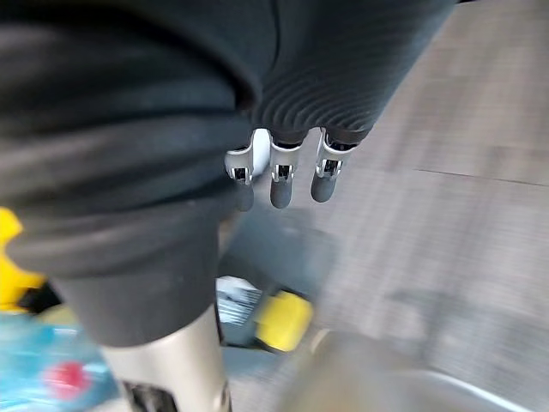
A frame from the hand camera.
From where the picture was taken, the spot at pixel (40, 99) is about 3.9 cm away.
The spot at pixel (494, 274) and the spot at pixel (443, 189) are 19.0 cm apart.
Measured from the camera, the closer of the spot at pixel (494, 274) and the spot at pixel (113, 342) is the spot at pixel (113, 342).
